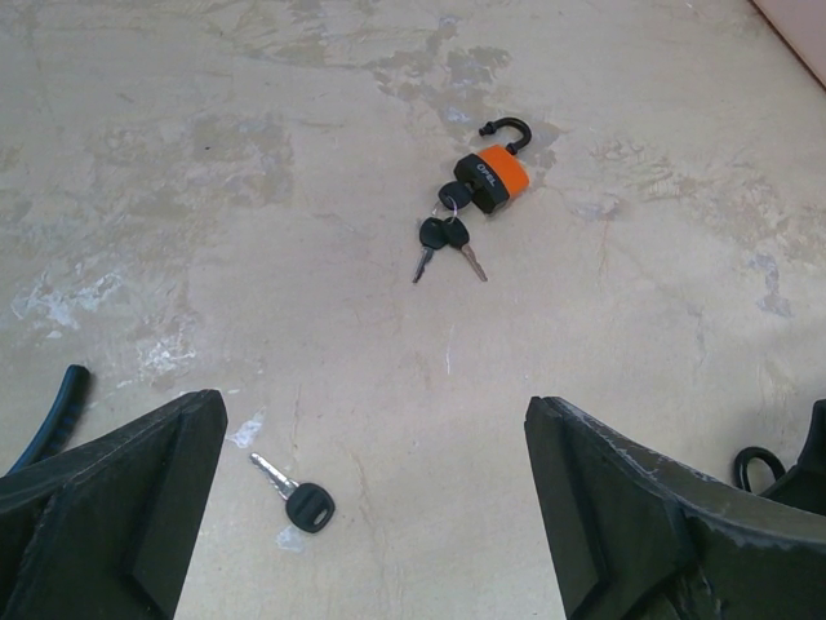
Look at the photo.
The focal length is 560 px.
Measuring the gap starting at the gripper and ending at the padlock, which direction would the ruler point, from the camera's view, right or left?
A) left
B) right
B)
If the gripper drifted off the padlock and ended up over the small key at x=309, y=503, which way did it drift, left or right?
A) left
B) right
A)
